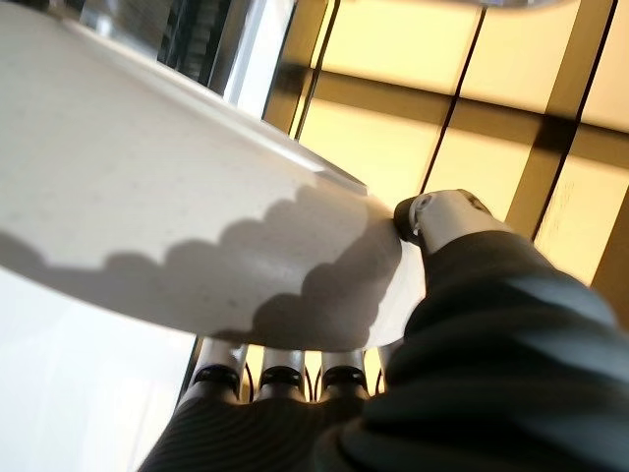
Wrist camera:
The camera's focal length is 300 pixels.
range delta the point at column 287, row 88 minus the plate at column 148, row 197: 39.8 centimetres
range delta the point at column 450, row 176 minus the point at column 161, row 194: 36.9 centimetres
range delta the point at column 257, row 60 minus the point at column 174, row 50: 10.1 centimetres
the point at column 296, row 116 depth (from camera): 47.8 centimetres
camera-to-point at column 37, row 355 distance: 27.9 centimetres
distance between the plate at column 148, row 197 and the point at column 450, row 176: 45.2 centimetres
